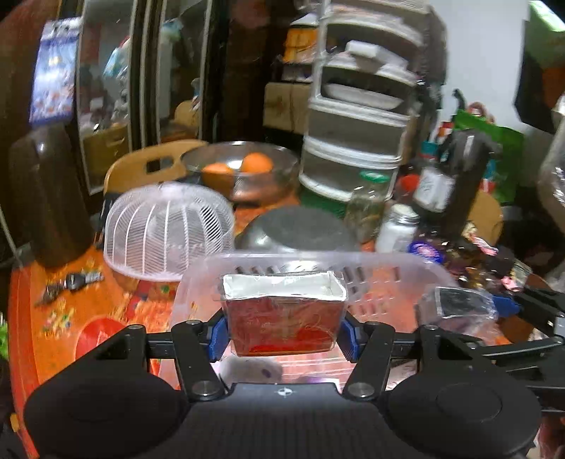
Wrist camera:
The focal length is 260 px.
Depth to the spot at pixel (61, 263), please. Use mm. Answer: Approximately 376 mm
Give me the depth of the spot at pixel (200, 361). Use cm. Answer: Approximately 7 cm
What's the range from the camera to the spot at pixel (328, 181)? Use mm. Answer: Approximately 573 mm
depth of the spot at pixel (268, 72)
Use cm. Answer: Approximately 112 cm
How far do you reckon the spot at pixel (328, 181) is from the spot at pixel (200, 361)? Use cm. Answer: Approximately 55 cm
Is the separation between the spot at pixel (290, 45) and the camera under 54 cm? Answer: No
